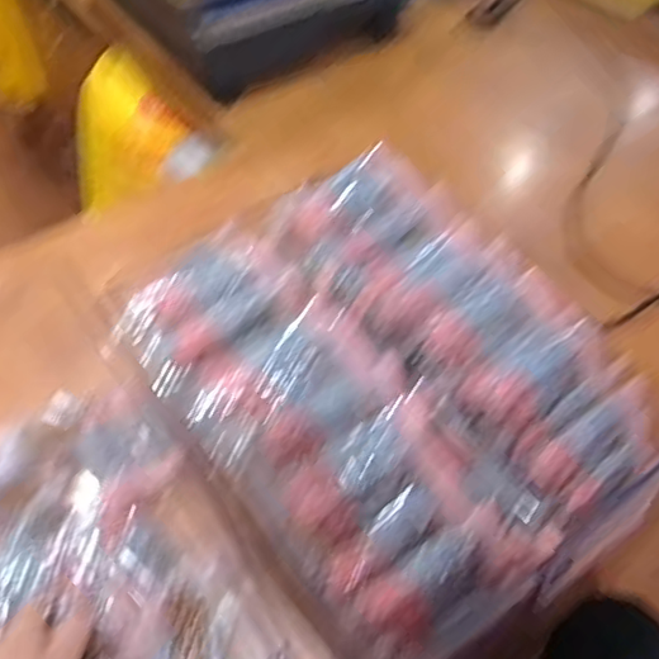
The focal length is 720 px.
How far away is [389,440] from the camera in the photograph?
355mm

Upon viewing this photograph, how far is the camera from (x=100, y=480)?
1.554ft

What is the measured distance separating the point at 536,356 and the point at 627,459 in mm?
71

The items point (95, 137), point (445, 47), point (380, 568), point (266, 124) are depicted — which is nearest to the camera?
point (380, 568)

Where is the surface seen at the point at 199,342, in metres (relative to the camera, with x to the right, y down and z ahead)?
(-0.072, 0.007, 0.395)

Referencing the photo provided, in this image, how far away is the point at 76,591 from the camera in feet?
1.42

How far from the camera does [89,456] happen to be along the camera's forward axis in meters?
0.48

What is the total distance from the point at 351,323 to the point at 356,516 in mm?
101

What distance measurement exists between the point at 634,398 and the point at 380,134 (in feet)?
1.53

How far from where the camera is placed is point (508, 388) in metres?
0.39

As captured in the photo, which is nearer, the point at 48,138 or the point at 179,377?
the point at 179,377

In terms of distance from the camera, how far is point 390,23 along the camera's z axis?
881mm

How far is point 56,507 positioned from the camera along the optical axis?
462mm

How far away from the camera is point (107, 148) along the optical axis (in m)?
1.07

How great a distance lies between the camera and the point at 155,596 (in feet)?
1.45

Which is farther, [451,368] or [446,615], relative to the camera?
[451,368]

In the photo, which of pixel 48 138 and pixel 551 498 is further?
pixel 48 138

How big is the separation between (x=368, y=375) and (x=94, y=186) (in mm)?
867

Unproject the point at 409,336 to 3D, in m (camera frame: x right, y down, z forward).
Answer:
(0.044, 0.004, 0.400)

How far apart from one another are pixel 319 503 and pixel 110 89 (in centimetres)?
89.4

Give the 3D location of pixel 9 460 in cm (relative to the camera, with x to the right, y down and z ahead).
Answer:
(-21.6, 8.8, 47.5)

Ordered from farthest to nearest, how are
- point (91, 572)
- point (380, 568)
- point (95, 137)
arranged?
point (95, 137) → point (91, 572) → point (380, 568)

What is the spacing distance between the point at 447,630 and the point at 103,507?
0.776ft
